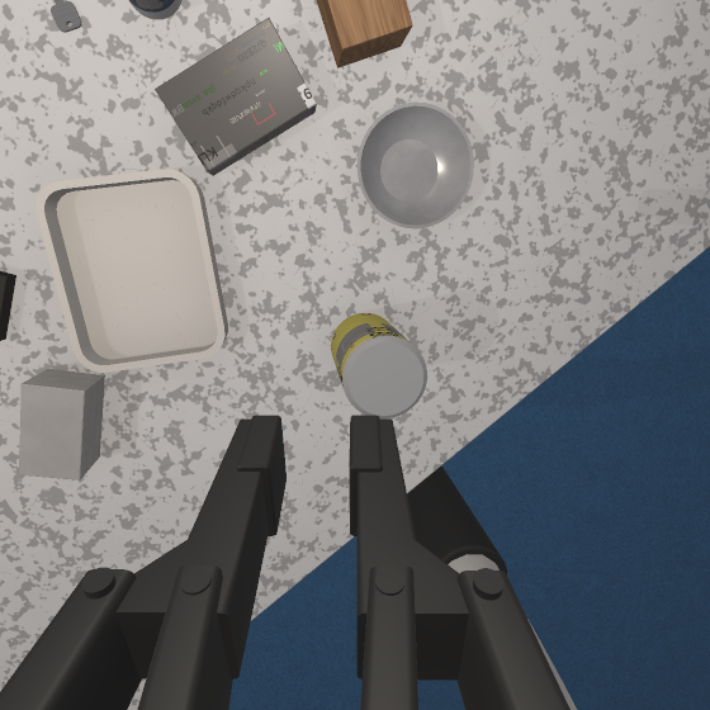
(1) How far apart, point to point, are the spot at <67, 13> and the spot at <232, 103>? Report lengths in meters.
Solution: 0.149
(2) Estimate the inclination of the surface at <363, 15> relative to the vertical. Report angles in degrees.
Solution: 90
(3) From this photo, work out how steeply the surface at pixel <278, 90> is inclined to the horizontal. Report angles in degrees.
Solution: 0
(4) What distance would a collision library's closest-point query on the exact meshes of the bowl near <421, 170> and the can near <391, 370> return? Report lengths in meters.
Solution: 0.084
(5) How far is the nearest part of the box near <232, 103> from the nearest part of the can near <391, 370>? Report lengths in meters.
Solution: 0.171
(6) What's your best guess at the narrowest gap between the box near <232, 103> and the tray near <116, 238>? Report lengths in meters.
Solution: 0.015
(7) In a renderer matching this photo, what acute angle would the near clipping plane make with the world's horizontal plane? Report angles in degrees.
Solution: 15
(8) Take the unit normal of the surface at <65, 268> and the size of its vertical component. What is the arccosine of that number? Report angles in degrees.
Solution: 87
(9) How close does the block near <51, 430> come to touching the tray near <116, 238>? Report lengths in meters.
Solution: 0.011
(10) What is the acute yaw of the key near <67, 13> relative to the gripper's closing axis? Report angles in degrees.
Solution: 71
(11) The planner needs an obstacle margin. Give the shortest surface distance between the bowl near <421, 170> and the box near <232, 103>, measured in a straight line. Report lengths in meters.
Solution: 0.046
